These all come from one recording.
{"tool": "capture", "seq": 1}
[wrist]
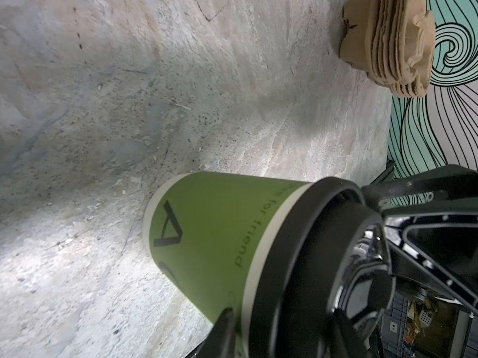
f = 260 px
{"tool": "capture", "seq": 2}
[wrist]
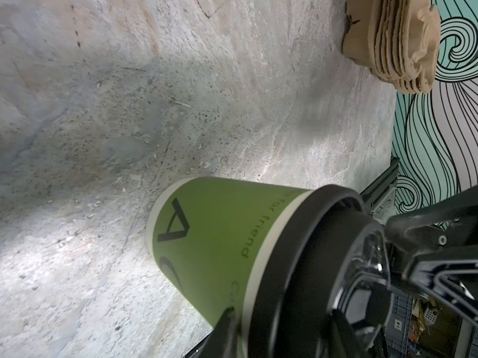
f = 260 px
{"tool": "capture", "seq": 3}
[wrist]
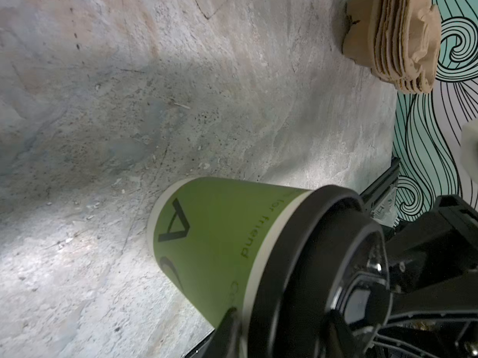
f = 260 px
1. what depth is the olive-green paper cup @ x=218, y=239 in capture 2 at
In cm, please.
11.5
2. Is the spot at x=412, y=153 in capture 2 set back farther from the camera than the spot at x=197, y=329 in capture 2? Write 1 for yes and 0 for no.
1
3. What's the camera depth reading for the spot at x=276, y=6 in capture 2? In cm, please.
21.4
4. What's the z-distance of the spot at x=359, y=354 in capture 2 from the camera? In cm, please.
6.8
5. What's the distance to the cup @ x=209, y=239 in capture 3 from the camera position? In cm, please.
12.1
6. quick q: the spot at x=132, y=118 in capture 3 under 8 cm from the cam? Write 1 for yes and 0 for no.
0
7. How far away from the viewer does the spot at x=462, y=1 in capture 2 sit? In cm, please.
43.4
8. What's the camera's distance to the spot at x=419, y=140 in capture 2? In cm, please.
55.5
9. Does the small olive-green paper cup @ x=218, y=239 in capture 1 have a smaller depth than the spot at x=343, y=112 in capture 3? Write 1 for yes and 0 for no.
1
